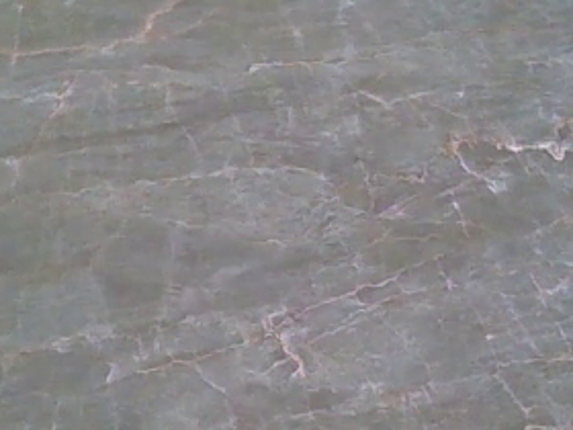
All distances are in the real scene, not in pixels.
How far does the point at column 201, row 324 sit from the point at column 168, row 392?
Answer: 0.022 m
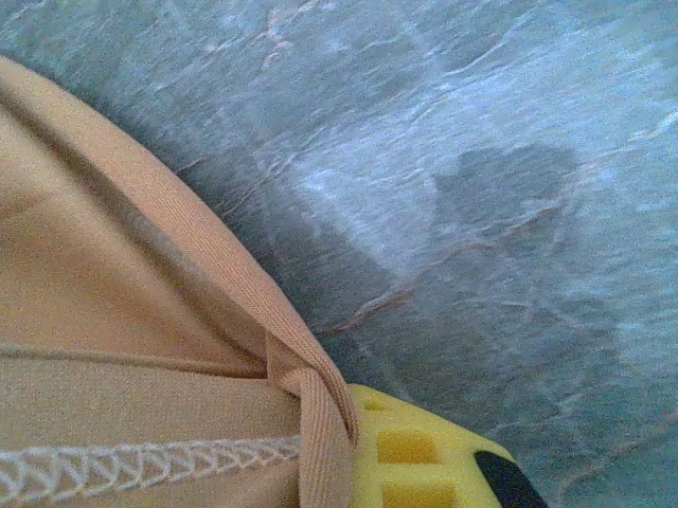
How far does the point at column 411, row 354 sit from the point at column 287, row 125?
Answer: 0.061 m
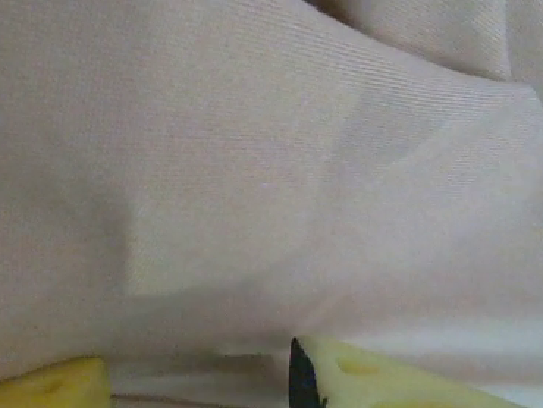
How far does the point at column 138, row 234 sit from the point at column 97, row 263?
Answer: 0.007 m
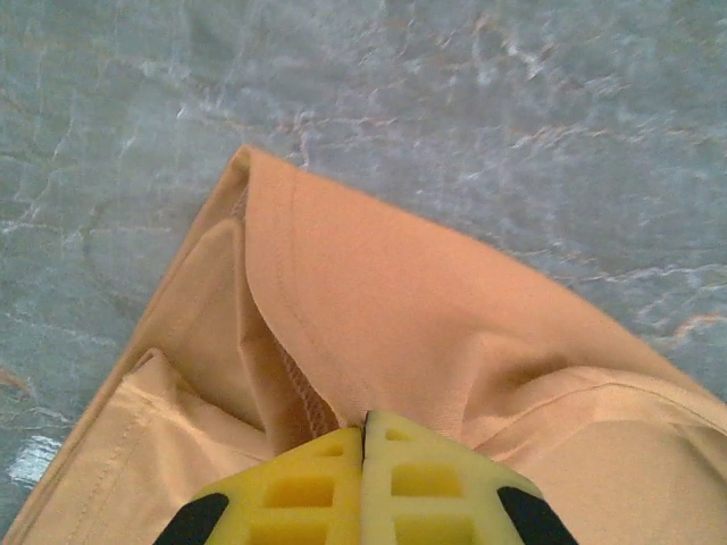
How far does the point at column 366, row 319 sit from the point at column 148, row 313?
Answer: 0.086 m
